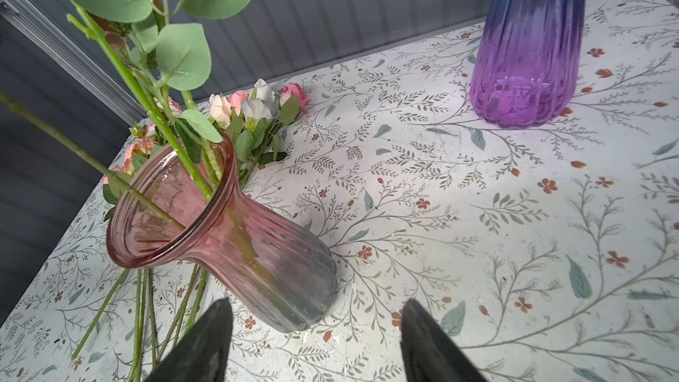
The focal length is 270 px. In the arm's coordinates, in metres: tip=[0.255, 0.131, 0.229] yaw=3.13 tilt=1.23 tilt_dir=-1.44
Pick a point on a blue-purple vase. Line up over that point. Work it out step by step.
Blue-purple vase: pixel (528, 52)
Where the gripper would land: (403, 379)
Offset right in the image ≈ 0.193 m
Offset up in the image ≈ 0.234 m
Image right, in the arm's axes = (cos(yaw), sin(yaw)) = (cos(3.13), sin(3.13)) = (-1.000, 0.012)
Image up, in the arm's axes = (-sin(yaw), cos(yaw)) = (-0.012, -1.000)
Move = offset right × image right + offset up × image up = 0.193 × (-1.000, 0.012) + 0.234 × (-0.012, -1.000) = (-0.196, -0.232) m
New position = tip + move = (0.255, 0.131) + (-0.196, -0.232) = (0.059, -0.101) m
Distance to move = √((-0.196)² + (-0.232)²) = 0.304 m
Lined up to begin with (within 0.02 m)? 0.304 ≥ 0.02, so no
